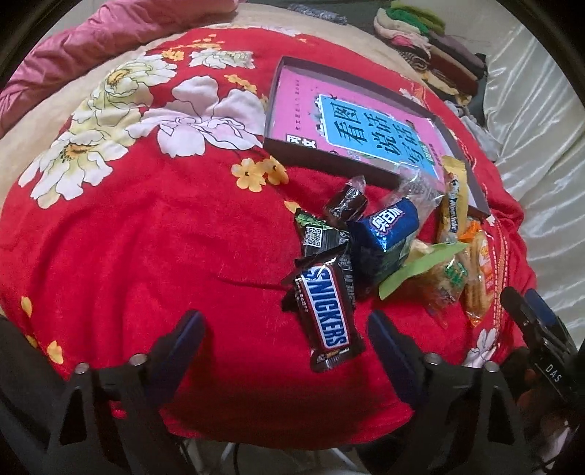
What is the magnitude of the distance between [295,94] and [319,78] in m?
0.08

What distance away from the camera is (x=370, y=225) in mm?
129

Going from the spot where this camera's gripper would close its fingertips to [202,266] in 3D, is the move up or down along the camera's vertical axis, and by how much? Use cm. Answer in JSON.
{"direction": "up", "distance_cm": 2.5}

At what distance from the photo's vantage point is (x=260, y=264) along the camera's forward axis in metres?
0.14

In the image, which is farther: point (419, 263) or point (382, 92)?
point (382, 92)

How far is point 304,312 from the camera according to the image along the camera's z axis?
12.2 cm

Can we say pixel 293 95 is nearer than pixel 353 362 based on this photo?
No

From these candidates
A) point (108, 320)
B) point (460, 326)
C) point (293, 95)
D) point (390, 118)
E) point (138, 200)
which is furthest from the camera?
point (390, 118)

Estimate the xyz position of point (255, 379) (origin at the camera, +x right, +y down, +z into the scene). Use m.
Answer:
(-0.020, 0.078, 0.120)

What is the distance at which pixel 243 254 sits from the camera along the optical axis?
141mm

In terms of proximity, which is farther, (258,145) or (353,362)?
(258,145)

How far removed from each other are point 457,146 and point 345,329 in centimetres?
35.9

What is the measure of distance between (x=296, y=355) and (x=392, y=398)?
8.8 cm

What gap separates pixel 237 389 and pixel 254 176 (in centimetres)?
14.6

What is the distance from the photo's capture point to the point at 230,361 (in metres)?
0.12

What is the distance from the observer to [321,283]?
0.12 meters

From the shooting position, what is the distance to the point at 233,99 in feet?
0.63

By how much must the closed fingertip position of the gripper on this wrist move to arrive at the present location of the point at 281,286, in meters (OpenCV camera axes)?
(-0.004, -0.012, 0.010)

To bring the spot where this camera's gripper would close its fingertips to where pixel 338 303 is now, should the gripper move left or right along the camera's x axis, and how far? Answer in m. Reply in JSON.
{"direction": "right", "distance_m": 0.028}

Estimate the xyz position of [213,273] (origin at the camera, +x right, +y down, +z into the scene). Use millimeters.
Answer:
(-45, 14, 132)

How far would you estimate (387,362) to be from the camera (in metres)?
0.09

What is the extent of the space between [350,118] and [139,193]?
0.830 feet

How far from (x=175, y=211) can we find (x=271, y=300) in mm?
88

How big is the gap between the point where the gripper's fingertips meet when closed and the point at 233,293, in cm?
3.4

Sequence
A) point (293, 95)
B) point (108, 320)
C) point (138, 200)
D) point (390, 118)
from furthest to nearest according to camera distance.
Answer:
1. point (390, 118)
2. point (293, 95)
3. point (138, 200)
4. point (108, 320)

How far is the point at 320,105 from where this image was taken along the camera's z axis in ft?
0.80

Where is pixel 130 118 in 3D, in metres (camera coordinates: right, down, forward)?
(-0.177, -0.148, 0.174)
